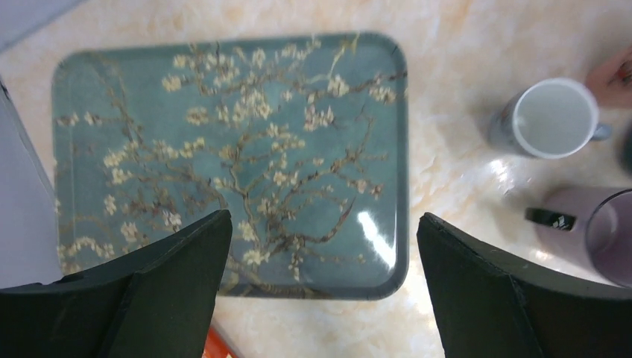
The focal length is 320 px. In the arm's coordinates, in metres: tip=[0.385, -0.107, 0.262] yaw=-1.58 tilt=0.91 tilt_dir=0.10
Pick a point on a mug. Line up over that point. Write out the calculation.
Mug: pixel (545, 124)
Going straight down, the gripper lands at: (348, 201)
Gap right in the image ≈ 0.195 m
Gap up in the image ≈ 0.078 m
Image right, in the arm's axes = (cos(yaw), sin(yaw)) = (cos(-1.58), sin(-1.58)) = (-0.009, -1.000)
Image up, in the arm's axes = (-sin(yaw), cos(yaw)) = (1.000, -0.009)
Move = gap right × image right + gap up × image up = 0.195 × (-0.009, -1.000) + 0.078 × (1.000, -0.009) = (0.076, -0.196) m
New position = tip + move = (0.385, -0.107) + (0.076, -0.196) = (0.461, -0.303) m
Distance to move = √(0.076² + (-0.196)²) = 0.210 m
Lined up before the move (within 0.02 m)? 0.210 ≥ 0.02, so no
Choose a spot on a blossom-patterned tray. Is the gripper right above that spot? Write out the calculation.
Blossom-patterned tray: pixel (253, 127)
Going straight down, the gripper lands at: (348, 201)
Gap right in the image ≈ -0.115 m
Gap up in the image ≈ 0.089 m
Image right, in the arm's axes = (cos(yaw), sin(yaw)) = (cos(-1.58), sin(-1.58)) = (-0.009, -1.000)
Image up, in the arm's axes = (-sin(yaw), cos(yaw)) = (1.000, -0.009)
Move = gap right × image right + gap up × image up = -0.115 × (-0.009, -1.000) + 0.089 × (1.000, -0.009) = (0.090, 0.114) m
New position = tip + move = (0.385, -0.107) + (0.090, 0.114) = (0.475, 0.007) m
Distance to move = √(0.090² + 0.114²) = 0.145 m
Lined up (within 0.02 m)? 0.145 ≥ 0.02, so no
